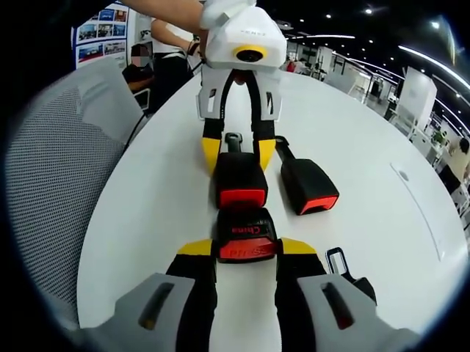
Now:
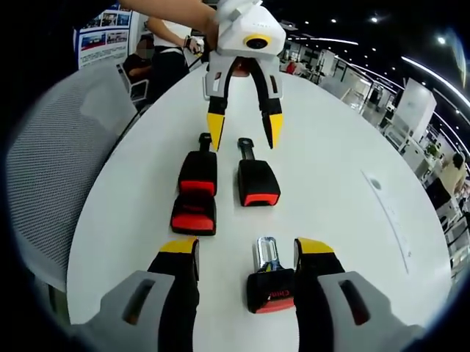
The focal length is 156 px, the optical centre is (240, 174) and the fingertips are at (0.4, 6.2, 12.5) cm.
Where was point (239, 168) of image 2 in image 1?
[283, 170]
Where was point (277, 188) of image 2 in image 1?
[335, 189]
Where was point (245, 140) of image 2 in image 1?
[278, 138]
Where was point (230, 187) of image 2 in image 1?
[276, 192]
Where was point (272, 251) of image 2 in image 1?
[341, 261]
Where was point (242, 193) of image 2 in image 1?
[298, 200]
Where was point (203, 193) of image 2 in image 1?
[250, 204]
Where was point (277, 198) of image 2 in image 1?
[335, 200]
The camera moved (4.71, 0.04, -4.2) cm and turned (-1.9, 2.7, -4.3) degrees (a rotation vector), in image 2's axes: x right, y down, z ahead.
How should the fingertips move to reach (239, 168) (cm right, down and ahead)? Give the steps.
Match in image 1: (283, 170)
Lens distortion: small
Without the rotation = (283, 170) rotated by (1.9, -2.7, 4.3) degrees = (276, 168)
Shift in x = 276 − 239 = 37 px
Pixels from centre = 276 − 240 = 36 px
Depth = (focal length × move right − pixels from centre × move ahead) ÷ shift = (156 × 4.71 − 36 × (-4.2)) ÷ 37 = (734.76 − (-151.2)) ÷ 37 = 885.96 ÷ 37 = 23.9 cm
Right of the camera = (x − centre x) × depth ÷ focal length = (239 − 240) × 23.9 ÷ 156 = -0.2 cm
Down from the camera = (y − centre y) × depth ÷ focal length = (168 − 174) × 23.9 ÷ 156 = -0.9 cm
Offset = (right, down, depth) − fingertips = (-0.2, -0.9, 23.9) − (0.4, 6.2, 12.5) = (-0.6, -7.1, 11.4) cm
Would closing now pinch that exact spot? no
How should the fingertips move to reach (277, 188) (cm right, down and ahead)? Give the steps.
Match in image 1: (335, 189)
Lens distortion: too large to triangulate
Estimated depth ≈ 19.4 cm
Right of the camera ≈ 4.8 cm
Down from the camera ≈ 1.8 cm
Offset = (right, down, depth) − fingertips = (4.8, 1.8, 19.4) − (0.4, 6.2, 12.5) = (4.4, -4.4, 6.9) cm
Would closing now pinch that exact spot? no
